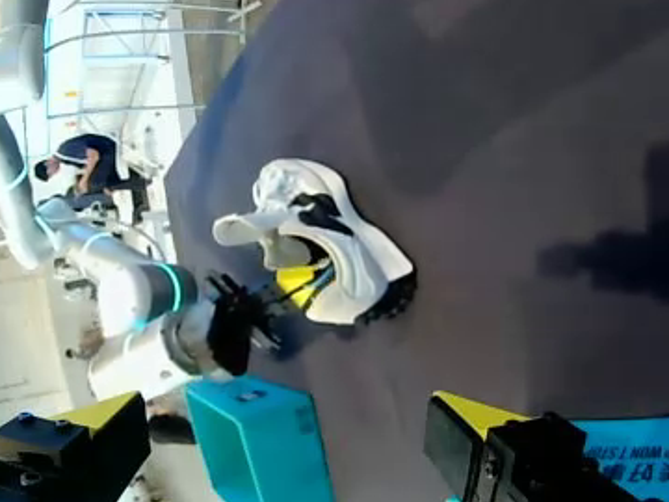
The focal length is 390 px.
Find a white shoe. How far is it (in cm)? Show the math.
Position in the image: (311, 229)
Edge pixels: (285, 292), (358, 210)
Span in pixels = √((358 - 285)² + (292 - 210)²) = 110 px
Real span ≈ 13.7 cm
Depth = focal length × real span / span in pixels = 390 × 13.7 / 110 = 48.6 cm
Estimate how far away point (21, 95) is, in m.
0.480
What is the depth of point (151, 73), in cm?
355.8
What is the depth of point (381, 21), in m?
0.397
